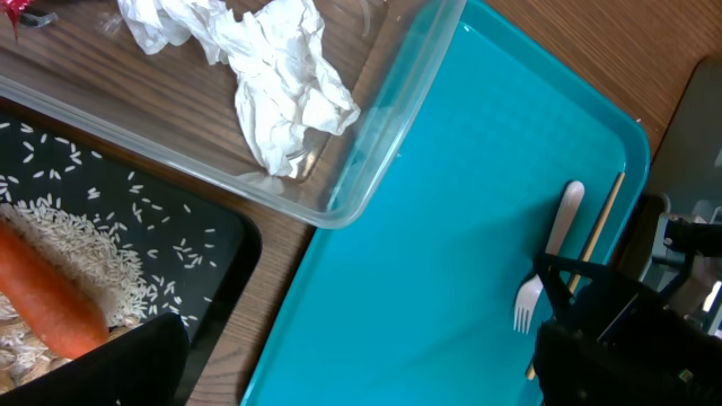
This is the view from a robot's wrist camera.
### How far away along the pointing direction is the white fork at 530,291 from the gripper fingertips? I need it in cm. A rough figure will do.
22 cm

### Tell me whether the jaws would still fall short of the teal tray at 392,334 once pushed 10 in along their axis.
no

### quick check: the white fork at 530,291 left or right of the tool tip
right

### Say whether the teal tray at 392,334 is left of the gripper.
no

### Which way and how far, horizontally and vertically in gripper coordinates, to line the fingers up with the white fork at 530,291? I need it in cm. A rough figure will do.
right 17 cm; down 17 cm

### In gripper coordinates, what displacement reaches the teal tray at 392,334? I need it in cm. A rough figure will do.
right 3 cm; down 18 cm; forward 17 cm

